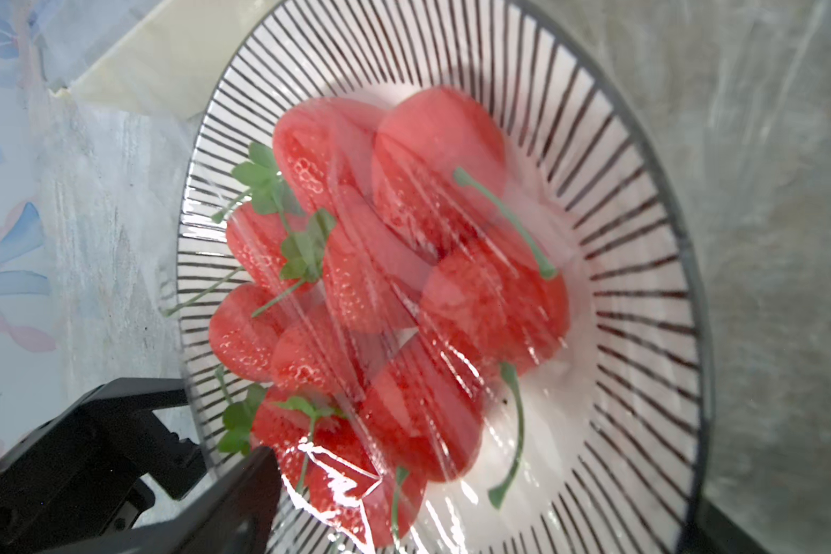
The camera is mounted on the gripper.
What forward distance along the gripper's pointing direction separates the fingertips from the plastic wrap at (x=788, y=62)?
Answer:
3.7 centimeters.
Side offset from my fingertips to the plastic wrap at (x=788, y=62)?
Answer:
8.0 centimeters right.
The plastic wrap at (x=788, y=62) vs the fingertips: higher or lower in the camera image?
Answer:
Higher.
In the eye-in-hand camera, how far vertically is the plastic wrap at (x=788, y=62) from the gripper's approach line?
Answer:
8.9 centimeters up.
